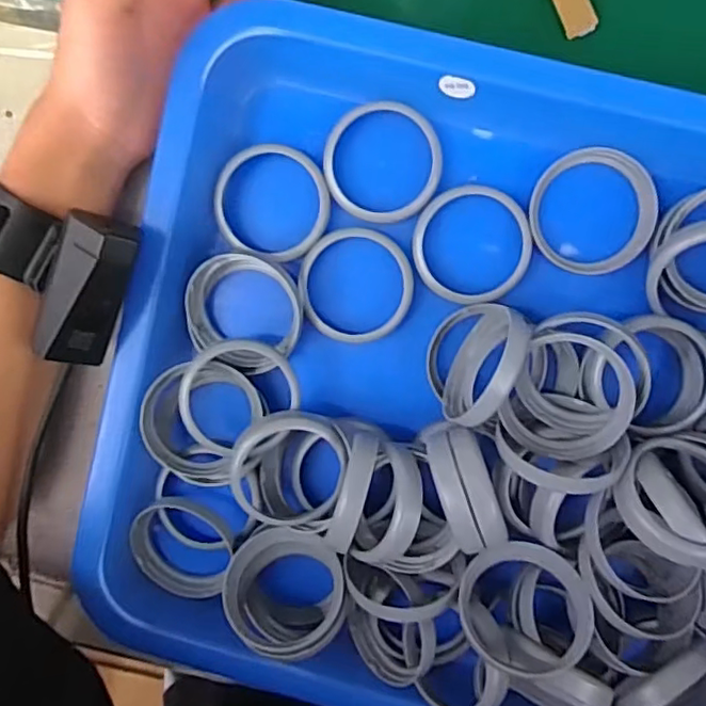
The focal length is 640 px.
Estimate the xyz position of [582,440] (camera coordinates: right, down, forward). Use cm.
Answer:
(10.7, 4.1, 29.6)

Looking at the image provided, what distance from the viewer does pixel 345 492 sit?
28.7 centimetres

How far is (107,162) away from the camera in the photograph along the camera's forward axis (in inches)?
11.94

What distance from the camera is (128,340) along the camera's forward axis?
0.311 m

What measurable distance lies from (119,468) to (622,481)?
23.9cm

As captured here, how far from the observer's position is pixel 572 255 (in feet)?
1.057

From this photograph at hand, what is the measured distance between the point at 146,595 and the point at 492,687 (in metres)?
0.182

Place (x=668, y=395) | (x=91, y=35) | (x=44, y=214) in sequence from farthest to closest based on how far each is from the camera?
(x=668, y=395), (x=44, y=214), (x=91, y=35)

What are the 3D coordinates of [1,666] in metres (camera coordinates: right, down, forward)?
(-0.185, 0.165, 0.337)

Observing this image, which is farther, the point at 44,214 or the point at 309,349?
the point at 309,349

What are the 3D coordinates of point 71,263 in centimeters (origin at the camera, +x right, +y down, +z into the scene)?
(-12.2, -3.9, 27.8)

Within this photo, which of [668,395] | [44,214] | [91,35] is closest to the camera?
[91,35]

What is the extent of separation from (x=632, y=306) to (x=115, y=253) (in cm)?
24.7

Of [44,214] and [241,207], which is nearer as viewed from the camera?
[44,214]

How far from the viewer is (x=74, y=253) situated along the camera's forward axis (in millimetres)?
278

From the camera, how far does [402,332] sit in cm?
33.4

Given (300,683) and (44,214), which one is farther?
(300,683)

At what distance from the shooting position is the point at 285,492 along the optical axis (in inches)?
13.45

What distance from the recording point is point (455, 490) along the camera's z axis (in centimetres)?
28.4

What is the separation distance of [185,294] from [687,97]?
26.3cm

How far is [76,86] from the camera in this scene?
0.278 metres

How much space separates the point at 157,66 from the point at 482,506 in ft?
0.839

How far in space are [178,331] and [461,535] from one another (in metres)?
0.170
